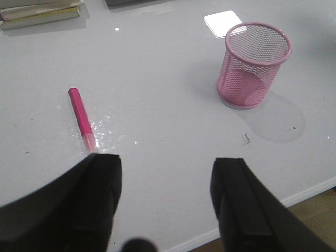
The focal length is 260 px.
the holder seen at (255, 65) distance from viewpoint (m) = 0.330
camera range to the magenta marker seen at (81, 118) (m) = 0.375
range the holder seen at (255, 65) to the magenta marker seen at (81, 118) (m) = 0.251
